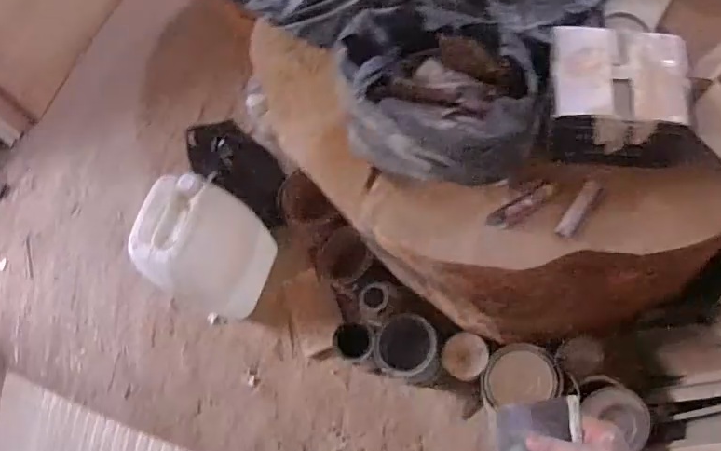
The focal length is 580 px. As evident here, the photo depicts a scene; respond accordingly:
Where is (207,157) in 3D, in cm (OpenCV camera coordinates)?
(-47.8, -21.1, 171.8)

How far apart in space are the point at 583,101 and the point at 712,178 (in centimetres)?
27.5

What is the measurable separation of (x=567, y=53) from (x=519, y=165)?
0.176 metres

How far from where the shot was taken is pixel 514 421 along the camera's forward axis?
1.759 ft

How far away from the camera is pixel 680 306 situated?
3.374 feet

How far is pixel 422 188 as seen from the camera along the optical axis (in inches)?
32.30

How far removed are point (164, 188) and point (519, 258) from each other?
1.022m

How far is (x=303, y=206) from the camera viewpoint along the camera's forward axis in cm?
164.7

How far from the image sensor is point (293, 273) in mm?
1642

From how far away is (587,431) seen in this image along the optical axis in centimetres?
50.1

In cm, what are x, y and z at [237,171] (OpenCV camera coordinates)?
(-36.2, -15.8, 164.5)

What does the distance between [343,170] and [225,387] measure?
3.211 ft

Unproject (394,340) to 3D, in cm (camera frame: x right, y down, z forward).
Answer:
(8.2, 28.3, 140.2)

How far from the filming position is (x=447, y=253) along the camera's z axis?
813mm

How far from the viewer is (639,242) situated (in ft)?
2.475

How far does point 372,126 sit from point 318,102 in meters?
0.231

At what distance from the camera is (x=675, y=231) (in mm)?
748
